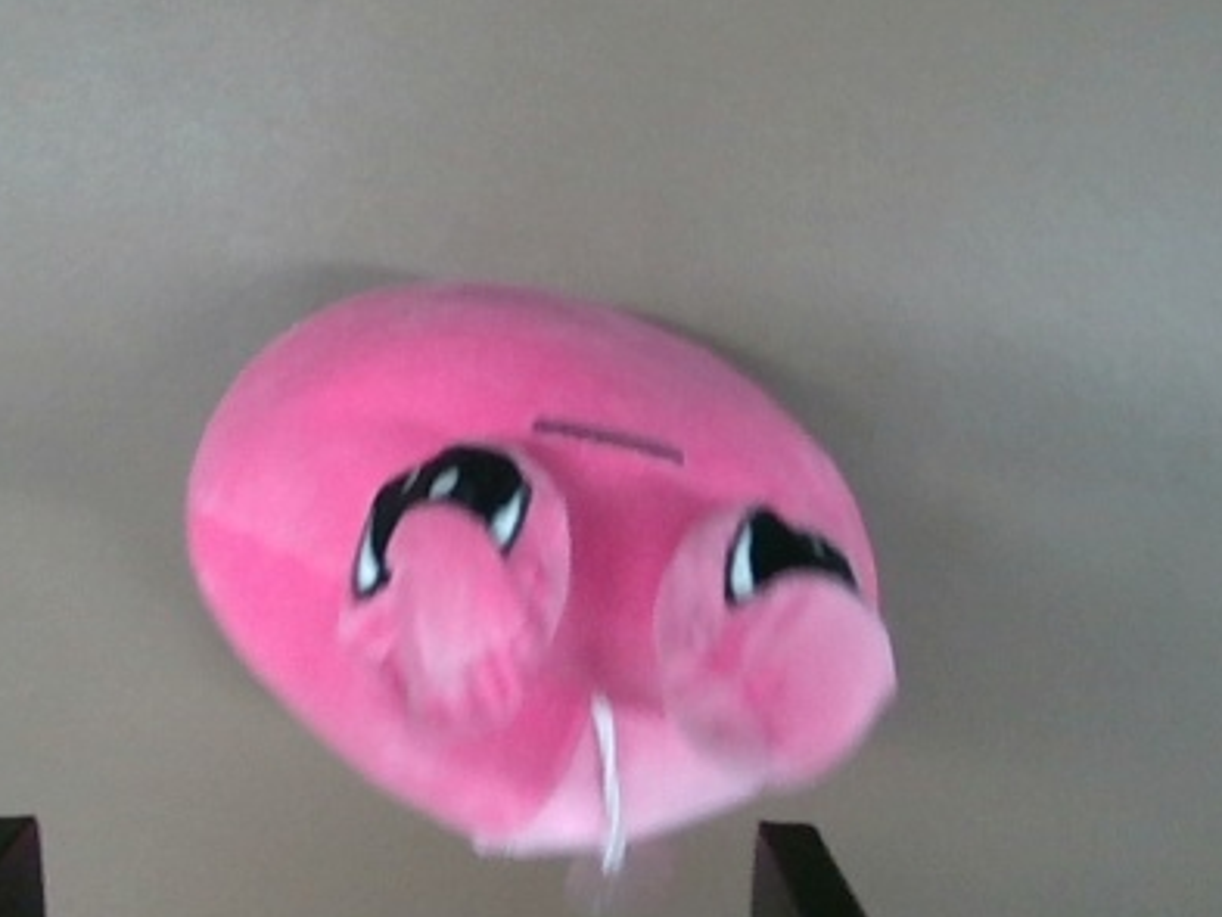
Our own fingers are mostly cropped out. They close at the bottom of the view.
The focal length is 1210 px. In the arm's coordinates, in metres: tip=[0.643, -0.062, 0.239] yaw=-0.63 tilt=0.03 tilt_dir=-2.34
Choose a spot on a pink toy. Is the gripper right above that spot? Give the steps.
Pink toy: pixel (536, 561)
Where the gripper would land: (421, 714)
Error right in the image ≈ 0.023 m
Error up in the image ≈ 0.029 m
Image right, in the arm's axes = (cos(yaw), sin(yaw)) = (cos(-0.63), sin(-0.63)) = (0.808, -0.589)
Image up, in the arm's axes = (-sin(yaw), cos(yaw)) = (0.589, 0.808)
Move = error right · image right + error up · image up = 0.023 · (0.808, -0.589) + 0.029 · (0.589, 0.808) = (0.036, 0.010) m
Goal = tip + move = (0.643, -0.062) + (0.036, 0.010) = (0.679, -0.052) m
Distance to move = √(0.036² + 0.010²) = 0.037 m
Lined up (within 0.02 m)? 0.037 ≥ 0.02, so no
